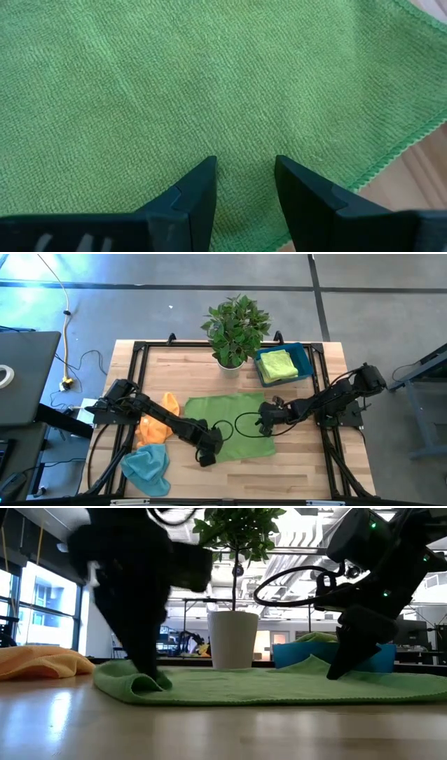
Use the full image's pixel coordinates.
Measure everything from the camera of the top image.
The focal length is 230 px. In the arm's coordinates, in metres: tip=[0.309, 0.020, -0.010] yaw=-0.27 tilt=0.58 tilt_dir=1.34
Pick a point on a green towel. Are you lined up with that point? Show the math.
Green towel: pixel (209, 77)
Where the gripper would land: (247, 165)
Error right in the image ≈ -0.019 m
Error up in the image ≈ 0.047 m
Image right, in the arm's axes = (cos(yaw), sin(yaw)) = (cos(-0.27), sin(-0.27)) = (0.964, -0.267)
Image up, in the arm's axes = (-sin(yaw), cos(yaw)) = (0.267, 0.964)
Move = error right · image right + error up · image up = -0.019 · (0.964, -0.267) + 0.047 · (0.267, 0.964) = (-0.006, 0.050) m
Target = tip + move = (0.309, 0.020) + (-0.006, 0.050) = (0.303, 0.070) m
Length of the move = √((-0.006)² + 0.050²) = 0.050 m
Lined up (within 0.02 m)? 0.050 ≥ 0.02, so no
